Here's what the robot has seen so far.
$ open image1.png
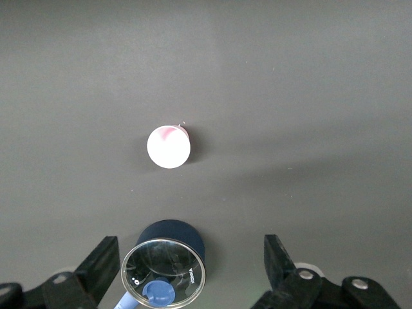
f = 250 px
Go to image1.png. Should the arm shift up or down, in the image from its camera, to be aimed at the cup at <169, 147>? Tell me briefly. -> Up, toward the cup at <169, 147>.
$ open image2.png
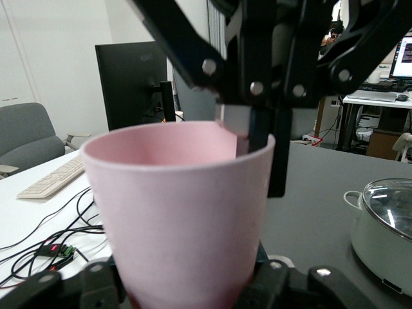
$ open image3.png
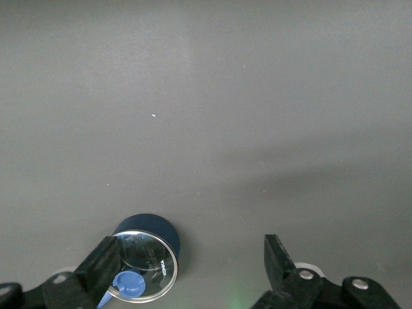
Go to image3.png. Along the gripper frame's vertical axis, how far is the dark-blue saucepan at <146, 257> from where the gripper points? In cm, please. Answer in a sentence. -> Go 17.6 cm down.
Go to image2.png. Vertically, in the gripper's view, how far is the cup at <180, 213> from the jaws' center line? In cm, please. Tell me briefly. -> Roughly 5.2 cm up.
